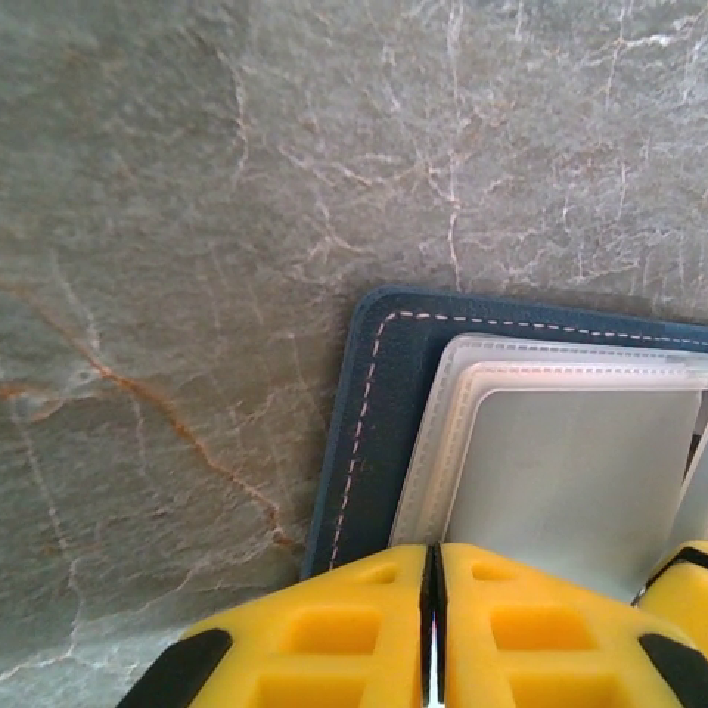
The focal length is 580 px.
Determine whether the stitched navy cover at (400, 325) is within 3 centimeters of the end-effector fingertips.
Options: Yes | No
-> No
